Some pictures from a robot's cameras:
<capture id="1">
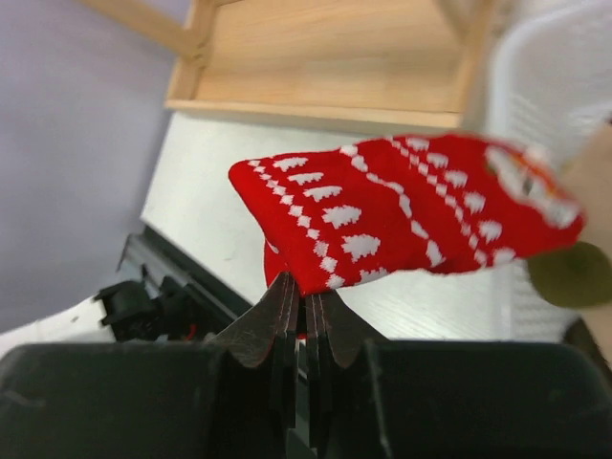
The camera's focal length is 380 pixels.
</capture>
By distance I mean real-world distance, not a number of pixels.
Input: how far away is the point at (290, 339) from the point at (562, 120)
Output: The straight-line distance between the point at (562, 120) and the point at (290, 339) is 35.5 centimetres.
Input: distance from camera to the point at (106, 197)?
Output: The estimated depth of the point at (106, 197) from the camera is 77.5 centimetres.
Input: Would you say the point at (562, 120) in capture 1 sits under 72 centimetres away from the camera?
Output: yes
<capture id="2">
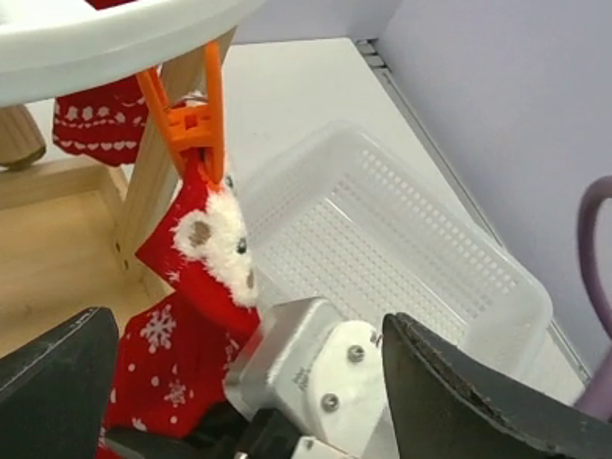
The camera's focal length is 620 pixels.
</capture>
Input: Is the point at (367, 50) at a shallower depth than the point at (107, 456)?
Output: no
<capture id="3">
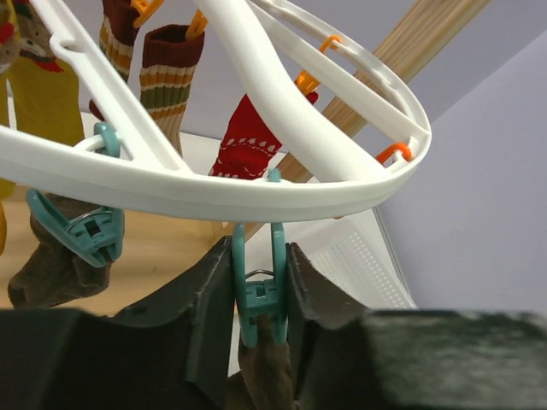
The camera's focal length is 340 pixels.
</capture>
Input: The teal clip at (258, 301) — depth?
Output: From the lens, the teal clip at (258, 301) is about 12.8 centimetres away.
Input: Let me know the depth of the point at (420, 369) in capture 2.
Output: Relative to the camera, the point at (420, 369) in capture 2 sits at a depth of 11.3 centimetres.
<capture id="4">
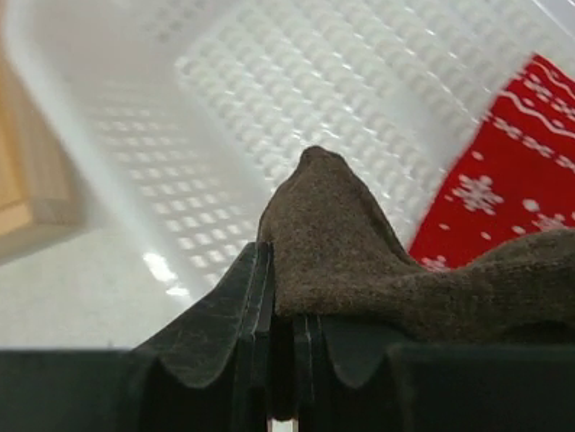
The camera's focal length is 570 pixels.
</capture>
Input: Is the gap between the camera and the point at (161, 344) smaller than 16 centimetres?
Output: yes
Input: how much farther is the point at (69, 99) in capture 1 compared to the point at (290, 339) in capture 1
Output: The point at (69, 99) in capture 1 is more remote from the camera than the point at (290, 339) in capture 1 by 57.7 centimetres.
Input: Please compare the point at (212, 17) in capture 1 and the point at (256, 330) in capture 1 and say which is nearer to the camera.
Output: In the comparison between the point at (212, 17) in capture 1 and the point at (256, 330) in capture 1, the closer to the camera is the point at (256, 330) in capture 1.
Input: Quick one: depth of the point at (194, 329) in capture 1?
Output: The point at (194, 329) in capture 1 is at a depth of 64.1 centimetres.
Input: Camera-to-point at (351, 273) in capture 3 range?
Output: The estimated depth of the point at (351, 273) in capture 3 from the camera is 78.5 centimetres.
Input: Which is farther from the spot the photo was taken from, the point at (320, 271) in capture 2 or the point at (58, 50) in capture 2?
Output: Out of the point at (320, 271) in capture 2 and the point at (58, 50) in capture 2, the one further from the camera is the point at (320, 271) in capture 2.
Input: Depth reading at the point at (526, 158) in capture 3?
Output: From the lens, the point at (526, 158) in capture 3 is about 70.5 centimetres away.
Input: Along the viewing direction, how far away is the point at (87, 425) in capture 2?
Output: The range from the camera to the point at (87, 425) in capture 2 is 12.5 centimetres.
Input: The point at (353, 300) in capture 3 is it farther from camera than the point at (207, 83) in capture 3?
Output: no
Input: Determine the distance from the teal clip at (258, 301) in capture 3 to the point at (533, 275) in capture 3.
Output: Between the teal clip at (258, 301) in capture 3 and the point at (533, 275) in capture 3, the distance is 77.2 centimetres.
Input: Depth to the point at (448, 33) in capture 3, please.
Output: The z-distance from the camera to the point at (448, 33) in capture 3 is 25.5 centimetres.
